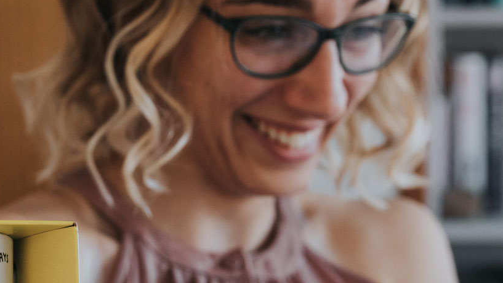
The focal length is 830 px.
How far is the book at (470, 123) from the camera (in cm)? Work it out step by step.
Edge pixels: (469, 52), (469, 214)
Physical size: about 24.3 cm
Size in pixels = 214 - 52 = 162 px
Depth = focal length * physical size / size in pixels = 830 * 24.3 / 162 = 124.5 cm
